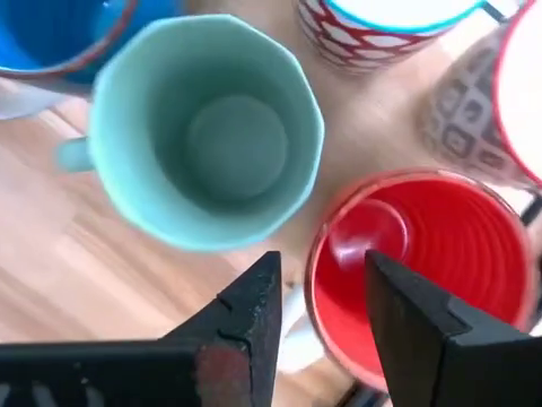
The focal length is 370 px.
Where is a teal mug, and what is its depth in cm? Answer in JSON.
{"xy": [200, 148], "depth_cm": 23.3}
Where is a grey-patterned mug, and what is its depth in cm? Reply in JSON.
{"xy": [531, 117], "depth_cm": 13.1}
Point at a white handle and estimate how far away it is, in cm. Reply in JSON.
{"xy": [300, 345], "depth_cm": 29.2}
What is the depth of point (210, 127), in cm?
23.2
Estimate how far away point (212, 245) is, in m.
0.139
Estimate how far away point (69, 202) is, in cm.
28.0
